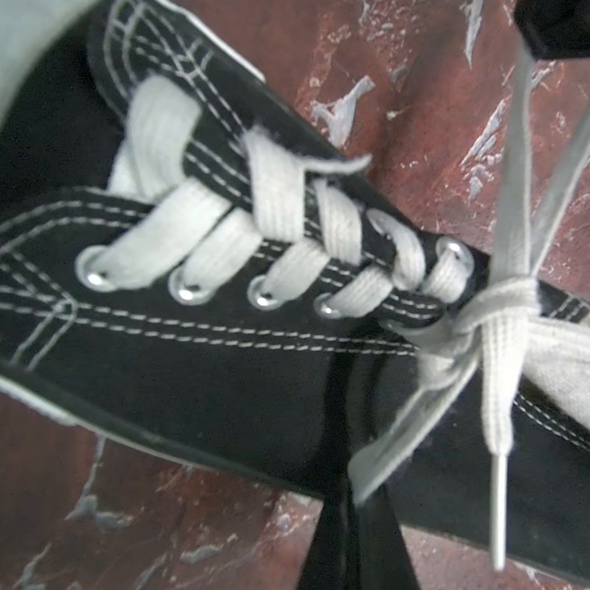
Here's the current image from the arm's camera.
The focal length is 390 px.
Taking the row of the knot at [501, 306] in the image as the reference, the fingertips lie below it.
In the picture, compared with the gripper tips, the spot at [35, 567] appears lower.
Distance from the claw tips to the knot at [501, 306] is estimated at 0.055 meters.
